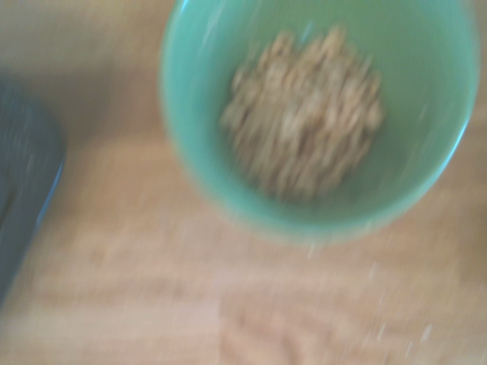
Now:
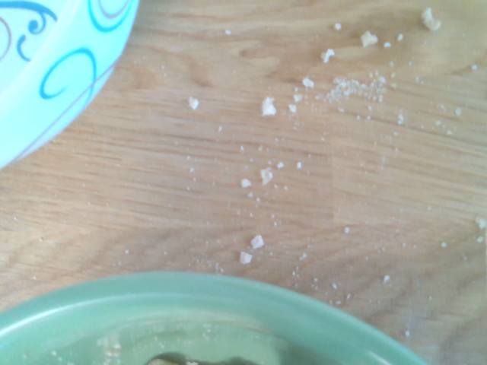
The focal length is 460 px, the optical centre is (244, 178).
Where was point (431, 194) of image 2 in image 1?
out of view
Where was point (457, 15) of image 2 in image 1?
out of view
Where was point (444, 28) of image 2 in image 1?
out of view
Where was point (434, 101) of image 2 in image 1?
out of view
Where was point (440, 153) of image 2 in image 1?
out of view
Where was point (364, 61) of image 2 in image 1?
out of view
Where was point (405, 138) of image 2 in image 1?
out of view
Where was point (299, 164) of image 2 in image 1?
out of view
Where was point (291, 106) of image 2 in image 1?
out of view
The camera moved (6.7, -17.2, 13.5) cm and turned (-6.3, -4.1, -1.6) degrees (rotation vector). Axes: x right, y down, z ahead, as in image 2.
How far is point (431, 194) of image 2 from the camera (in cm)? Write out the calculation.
In image 1: out of view, so can't triangulate
Depth ≈ 16.0 cm
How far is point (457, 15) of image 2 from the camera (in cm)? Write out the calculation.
In image 1: out of view, so can't triangulate
Depth ≈ 16.3 cm
